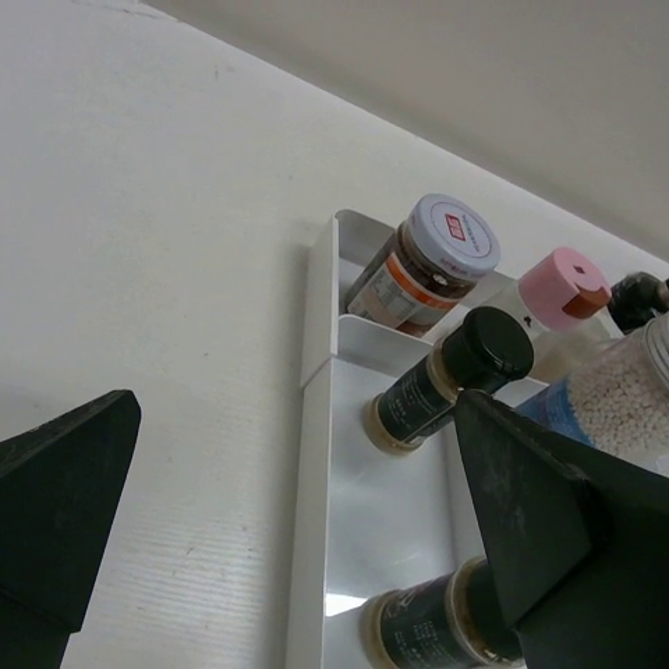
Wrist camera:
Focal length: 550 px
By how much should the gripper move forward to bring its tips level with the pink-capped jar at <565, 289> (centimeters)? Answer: 15.1
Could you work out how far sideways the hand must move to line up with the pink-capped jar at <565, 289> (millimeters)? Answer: 159 right
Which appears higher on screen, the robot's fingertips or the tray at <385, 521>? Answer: the robot's fingertips
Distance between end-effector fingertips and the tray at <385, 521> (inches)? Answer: 7.1
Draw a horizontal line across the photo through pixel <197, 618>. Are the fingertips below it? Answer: no
